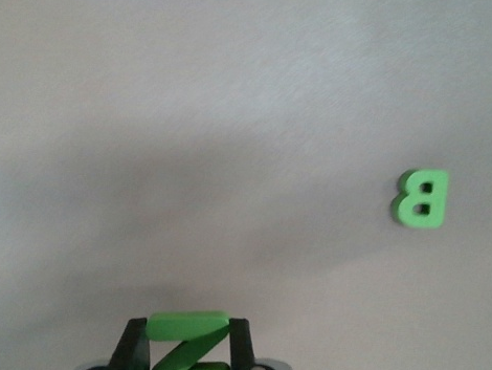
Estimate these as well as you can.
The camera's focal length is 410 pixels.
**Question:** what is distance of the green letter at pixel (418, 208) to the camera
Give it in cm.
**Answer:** 22.0 cm

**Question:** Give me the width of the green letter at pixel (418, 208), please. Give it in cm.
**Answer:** 2.5 cm

